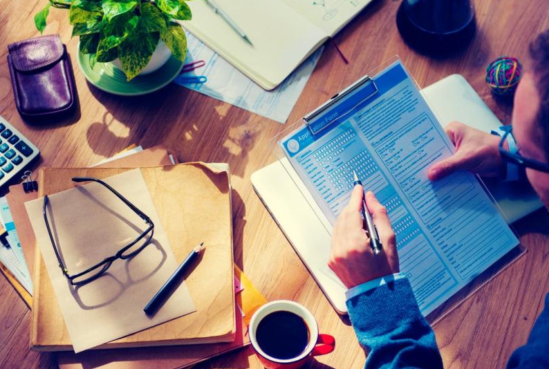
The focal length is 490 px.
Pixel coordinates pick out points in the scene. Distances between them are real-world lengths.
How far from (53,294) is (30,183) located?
0.69ft

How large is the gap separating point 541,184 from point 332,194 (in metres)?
0.33

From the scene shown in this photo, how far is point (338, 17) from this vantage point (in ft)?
3.47

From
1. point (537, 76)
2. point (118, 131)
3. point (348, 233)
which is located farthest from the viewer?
point (118, 131)

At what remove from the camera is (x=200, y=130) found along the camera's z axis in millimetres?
990

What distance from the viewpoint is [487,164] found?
0.90m

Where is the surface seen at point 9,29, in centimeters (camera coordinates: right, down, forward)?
(-56, -33, 105)

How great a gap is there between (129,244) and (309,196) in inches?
12.7

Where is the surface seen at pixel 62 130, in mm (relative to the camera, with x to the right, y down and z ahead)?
(-419, -107, 985)

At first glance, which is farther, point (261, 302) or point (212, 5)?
point (212, 5)

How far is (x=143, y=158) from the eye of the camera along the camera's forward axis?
935 mm

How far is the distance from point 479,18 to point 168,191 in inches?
30.3

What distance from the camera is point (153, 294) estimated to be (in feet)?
2.72

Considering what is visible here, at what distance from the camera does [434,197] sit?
0.89 meters

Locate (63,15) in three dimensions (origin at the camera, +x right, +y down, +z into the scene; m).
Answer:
(-0.45, -0.36, 1.06)

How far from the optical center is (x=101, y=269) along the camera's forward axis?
0.84 m

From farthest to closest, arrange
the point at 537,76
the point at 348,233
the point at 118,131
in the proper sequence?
the point at 118,131 > the point at 348,233 > the point at 537,76

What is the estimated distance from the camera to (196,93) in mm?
1017

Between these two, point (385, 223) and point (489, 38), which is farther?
point (489, 38)

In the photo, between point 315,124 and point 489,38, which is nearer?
point 315,124

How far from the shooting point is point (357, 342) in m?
0.85

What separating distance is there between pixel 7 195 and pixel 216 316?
1.43ft

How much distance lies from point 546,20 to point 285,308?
2.79 feet
